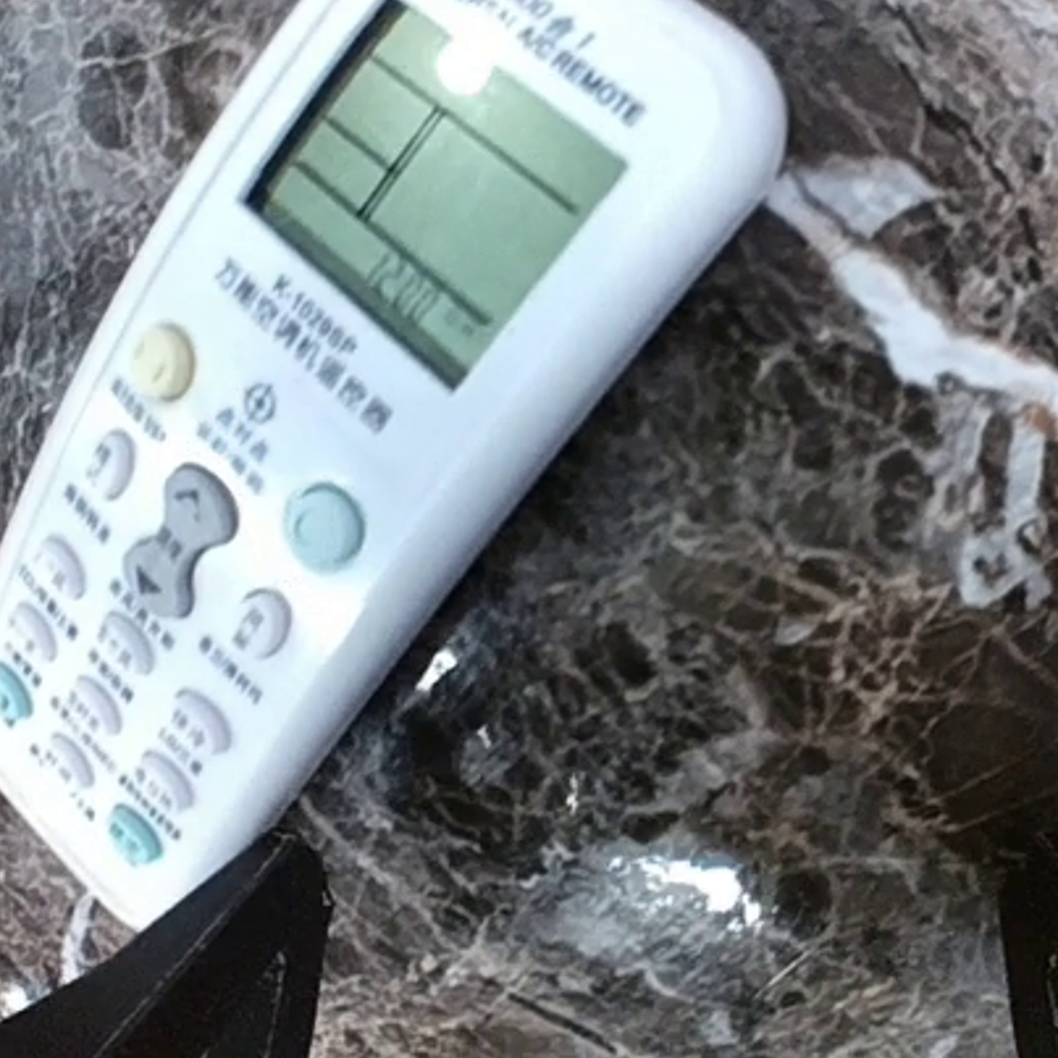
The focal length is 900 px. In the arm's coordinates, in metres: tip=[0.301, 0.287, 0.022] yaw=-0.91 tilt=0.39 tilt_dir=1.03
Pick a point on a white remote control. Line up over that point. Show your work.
White remote control: pixel (494, 143)
Going straight down, the gripper lands at: (679, 854)
Offset right in the picture ≈ -0.013 m
Offset up in the picture ≈ 0.078 m
Picture right, in the arm's axes = (cos(yaw), sin(yaw)) = (cos(-0.91), sin(-0.91)) = (0.614, -0.790)
Picture up, in the arm's axes = (-sin(yaw), cos(yaw)) = (0.790, 0.614)
Move = offset right × picture right + offset up × picture up = -0.013 × (0.614, -0.790) + 0.078 × (0.790, 0.614) = (0.054, 0.058) m
Goal = tip + move = (0.301, 0.287) + (0.054, 0.058) = (0.355, 0.345) m
Length of the move = √(0.054² + 0.058²) = 0.079 m
Lined up already (within 0.02 m)? 0.079 ≥ 0.02, so no
